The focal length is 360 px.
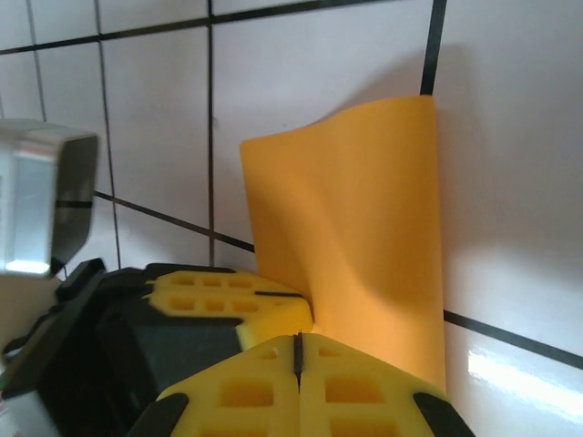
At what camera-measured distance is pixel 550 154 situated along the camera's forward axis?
95mm

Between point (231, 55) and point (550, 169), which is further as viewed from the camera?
point (231, 55)

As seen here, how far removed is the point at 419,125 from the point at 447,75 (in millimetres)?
16

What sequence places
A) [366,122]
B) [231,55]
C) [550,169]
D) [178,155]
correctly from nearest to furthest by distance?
[550,169]
[366,122]
[231,55]
[178,155]

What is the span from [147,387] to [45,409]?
0.037m

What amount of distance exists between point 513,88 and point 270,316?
10.6 centimetres

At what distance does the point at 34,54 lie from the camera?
0.904 feet

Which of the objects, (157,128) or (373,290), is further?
(157,128)

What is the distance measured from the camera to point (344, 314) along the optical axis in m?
0.143

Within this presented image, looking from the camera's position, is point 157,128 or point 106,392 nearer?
point 106,392

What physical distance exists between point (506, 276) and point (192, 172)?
147 millimetres

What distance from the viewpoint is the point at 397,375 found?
0.070 metres

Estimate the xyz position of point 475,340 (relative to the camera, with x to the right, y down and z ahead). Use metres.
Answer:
(0.060, 0.039, 0.117)

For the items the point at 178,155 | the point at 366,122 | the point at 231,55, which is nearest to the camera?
the point at 366,122

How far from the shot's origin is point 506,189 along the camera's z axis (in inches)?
4.07

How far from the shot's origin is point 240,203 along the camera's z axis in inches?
6.71

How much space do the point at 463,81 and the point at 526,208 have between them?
41 mm

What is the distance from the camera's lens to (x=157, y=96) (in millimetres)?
193

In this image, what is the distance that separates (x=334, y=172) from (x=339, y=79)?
0.033m

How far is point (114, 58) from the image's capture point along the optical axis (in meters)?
0.210

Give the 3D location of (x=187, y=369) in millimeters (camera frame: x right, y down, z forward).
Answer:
(-36, 50, 123)

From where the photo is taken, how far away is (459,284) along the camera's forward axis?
0.117m

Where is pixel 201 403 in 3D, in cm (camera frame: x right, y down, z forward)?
(-1.6, 3.2, 6.2)
